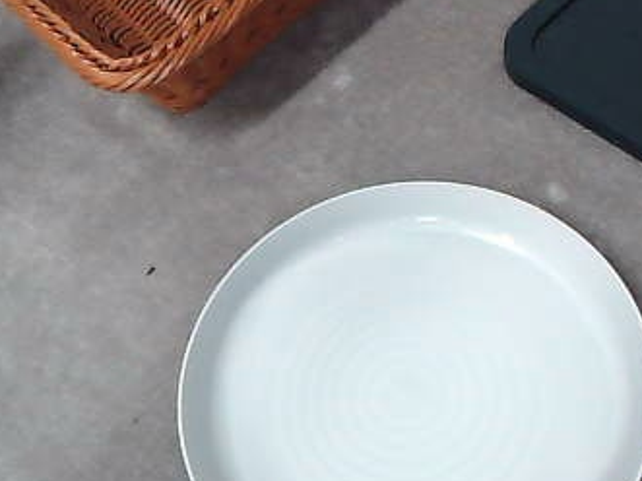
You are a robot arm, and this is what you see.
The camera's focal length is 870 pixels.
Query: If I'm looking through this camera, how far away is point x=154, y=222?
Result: 43.4 centimetres
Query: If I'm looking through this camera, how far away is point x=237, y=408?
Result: 36.7 centimetres
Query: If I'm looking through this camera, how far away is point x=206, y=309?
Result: 38.1 centimetres
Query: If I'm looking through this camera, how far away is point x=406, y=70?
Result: 44.8 centimetres
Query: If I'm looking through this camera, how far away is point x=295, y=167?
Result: 43.2 centimetres
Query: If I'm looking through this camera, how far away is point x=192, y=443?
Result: 35.2 centimetres
